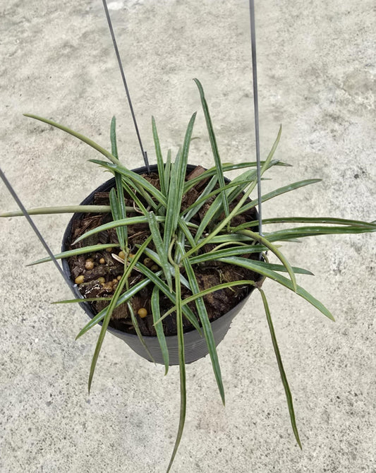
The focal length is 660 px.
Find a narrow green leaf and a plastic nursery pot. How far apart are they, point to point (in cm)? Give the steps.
Narrow green leaf: at (281, 370), depth ≈ 45.6 cm
Plastic nursery pot: at (152, 342), depth ≈ 50.9 cm
Difference across the image ≈ 9.3 cm
Depth difference = 50.9 - 45.6 = 5.3 cm
Distance = √(difference across the image² + depth difference²) = √(9.3² + 5.3²) = 10.7 cm
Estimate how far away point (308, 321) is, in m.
0.628
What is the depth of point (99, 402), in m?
0.599
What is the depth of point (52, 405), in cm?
60.0
